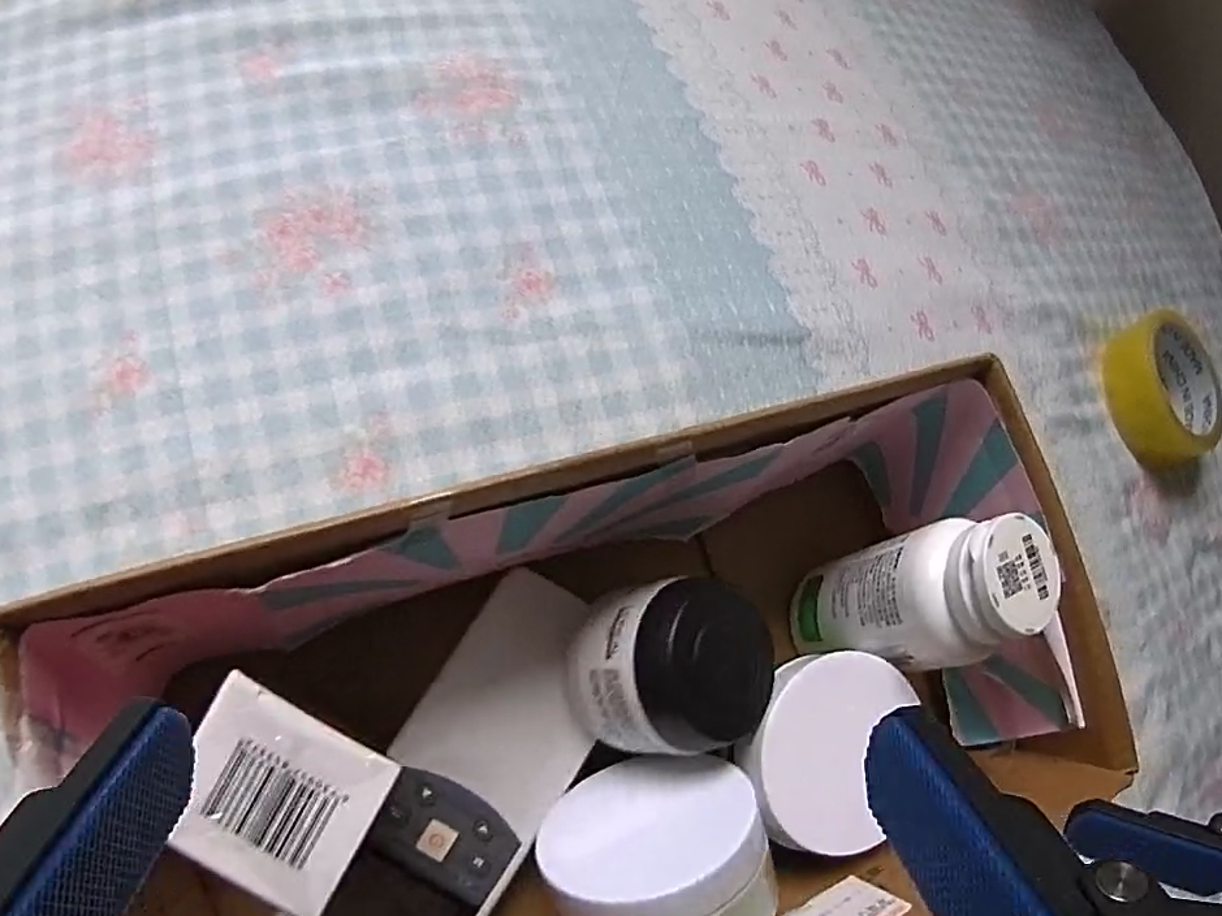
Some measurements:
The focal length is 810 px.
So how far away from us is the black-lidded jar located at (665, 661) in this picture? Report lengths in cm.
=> 21.8 cm
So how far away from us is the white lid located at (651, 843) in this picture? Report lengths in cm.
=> 21.3 cm
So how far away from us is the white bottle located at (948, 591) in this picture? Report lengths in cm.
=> 22.5 cm
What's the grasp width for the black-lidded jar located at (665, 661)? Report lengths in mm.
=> 63 mm
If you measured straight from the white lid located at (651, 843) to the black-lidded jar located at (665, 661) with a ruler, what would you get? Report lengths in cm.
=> 5.4 cm
